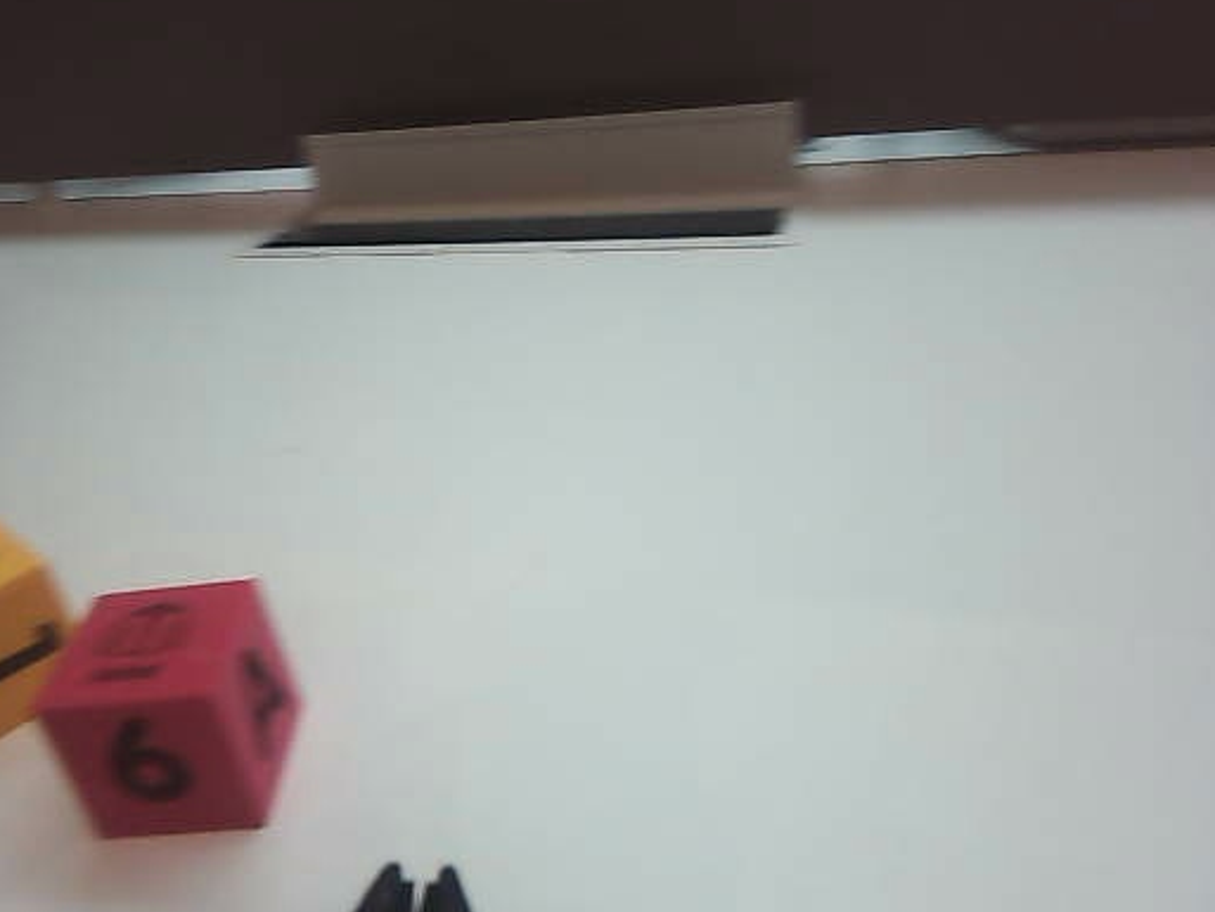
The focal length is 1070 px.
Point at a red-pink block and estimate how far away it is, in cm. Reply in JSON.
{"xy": [169, 697], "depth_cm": 27.8}
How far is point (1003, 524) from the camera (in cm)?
36.9
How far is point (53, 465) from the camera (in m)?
0.525
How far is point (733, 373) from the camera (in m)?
0.499
